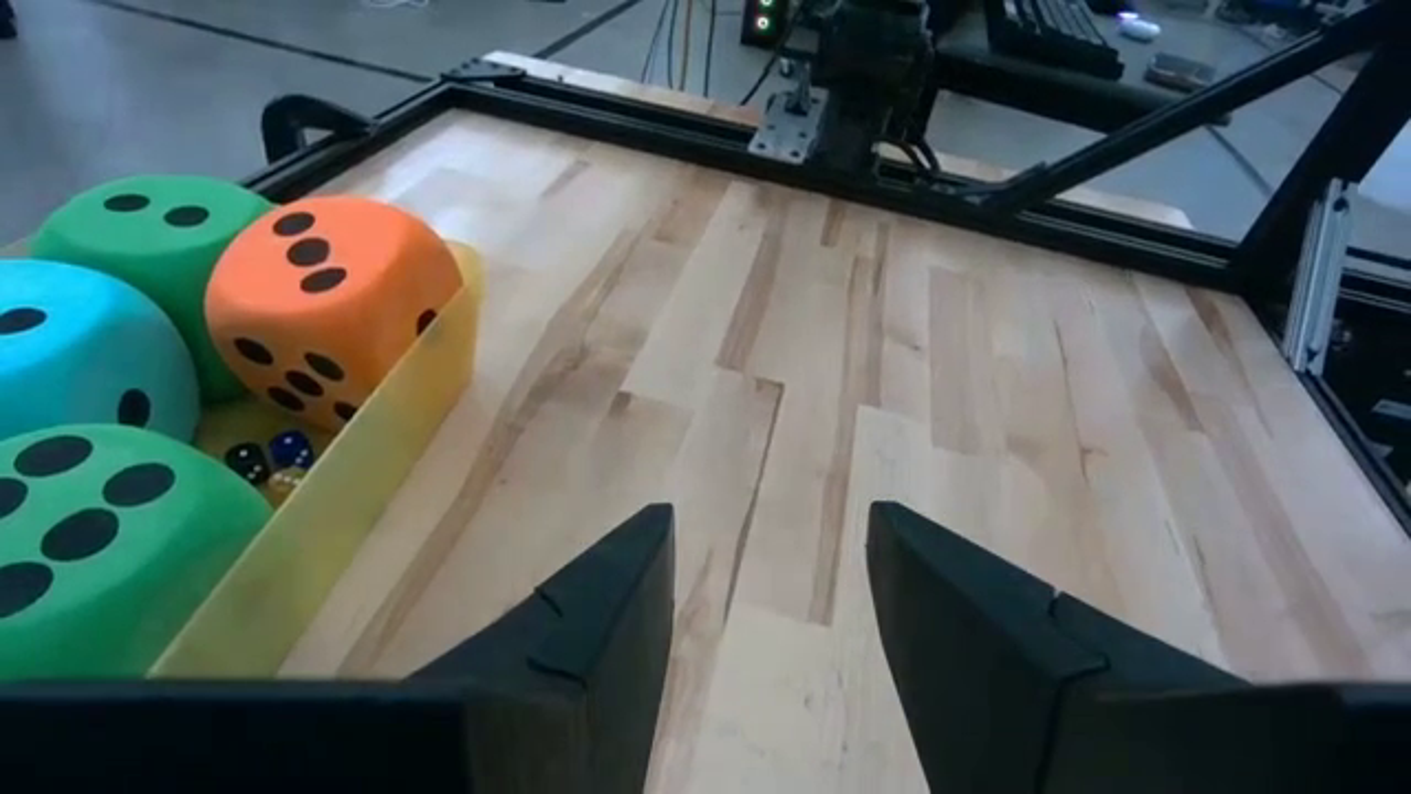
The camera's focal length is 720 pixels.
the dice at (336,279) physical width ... 8.7 cm
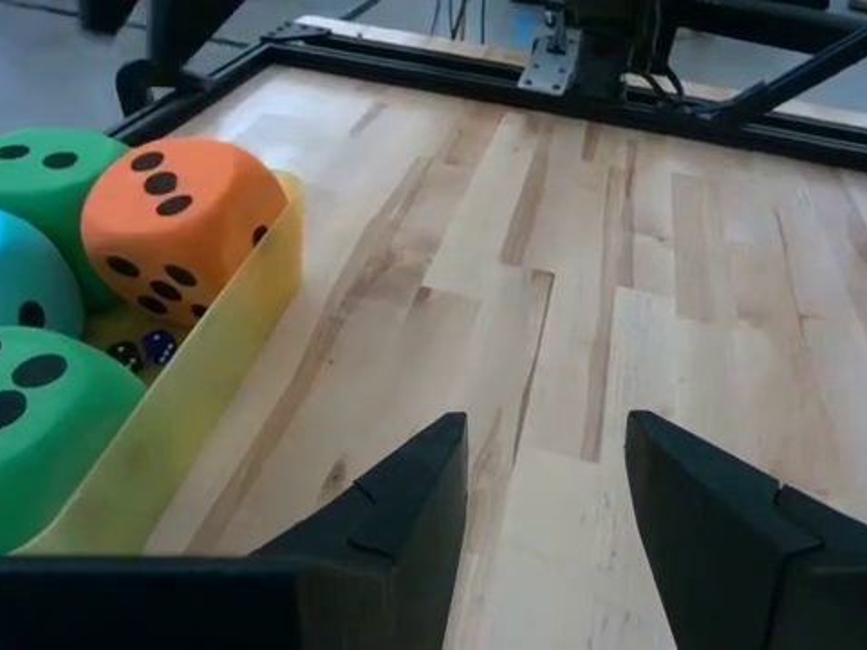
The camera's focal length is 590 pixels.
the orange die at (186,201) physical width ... 8.7 cm
